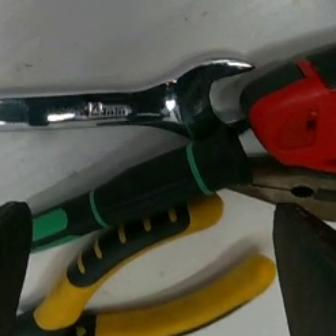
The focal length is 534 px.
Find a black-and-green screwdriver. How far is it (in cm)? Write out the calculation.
Location: (142, 199)
Opposite edges: (128, 169), (144, 216)
Span in pixels = √((144 - 128)² + (216 - 169)²) = 50 px
Physical span ≈ 1.5 cm
Distance = focal length · physical span / span in pixels = 534 · 1.5 / 50 = 16.0 cm
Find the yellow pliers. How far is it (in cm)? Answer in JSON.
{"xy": [174, 316], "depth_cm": 19.9}
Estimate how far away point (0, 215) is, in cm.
13.2
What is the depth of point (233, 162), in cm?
15.2
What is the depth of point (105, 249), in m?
0.174
